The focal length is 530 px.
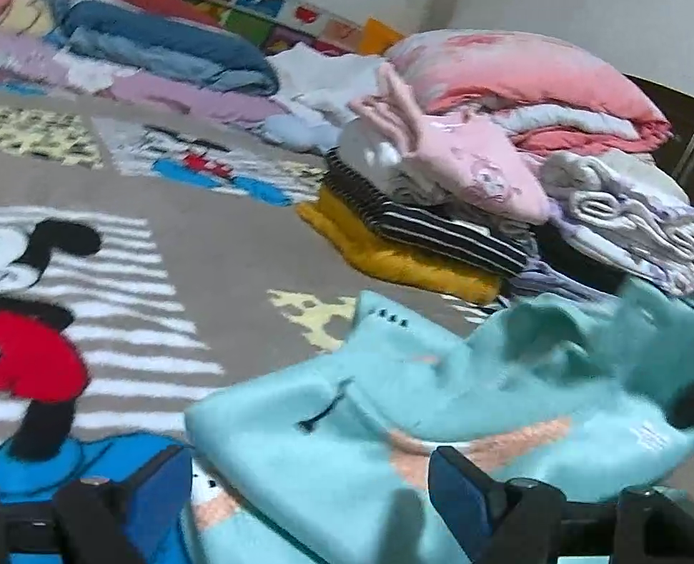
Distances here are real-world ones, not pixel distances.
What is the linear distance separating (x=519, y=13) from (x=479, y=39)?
733 mm

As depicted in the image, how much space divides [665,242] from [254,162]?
0.625 meters

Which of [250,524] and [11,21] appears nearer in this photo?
[250,524]

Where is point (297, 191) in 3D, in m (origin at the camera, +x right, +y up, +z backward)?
(-0.069, 0.129, -0.749)

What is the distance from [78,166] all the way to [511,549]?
1.856ft

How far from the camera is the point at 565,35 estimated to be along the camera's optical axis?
4.958ft

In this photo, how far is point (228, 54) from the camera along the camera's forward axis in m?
1.201

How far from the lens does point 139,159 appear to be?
61.8 centimetres

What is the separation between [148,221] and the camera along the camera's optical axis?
1.446 feet

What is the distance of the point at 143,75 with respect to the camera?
1061mm

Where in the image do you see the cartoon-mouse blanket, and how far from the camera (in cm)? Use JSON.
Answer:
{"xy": [167, 273], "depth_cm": 36.3}

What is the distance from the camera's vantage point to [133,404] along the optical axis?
225mm

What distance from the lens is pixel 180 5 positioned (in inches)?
54.72

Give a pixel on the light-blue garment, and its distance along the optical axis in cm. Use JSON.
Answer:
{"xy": [382, 430], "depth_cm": 16.8}

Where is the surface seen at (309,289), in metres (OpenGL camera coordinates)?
(-0.031, -0.006, -0.439)

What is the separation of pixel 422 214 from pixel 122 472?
38.1cm

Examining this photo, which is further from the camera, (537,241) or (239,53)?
(239,53)

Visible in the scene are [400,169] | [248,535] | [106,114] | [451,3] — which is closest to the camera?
[248,535]

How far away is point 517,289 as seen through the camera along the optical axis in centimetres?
66.8
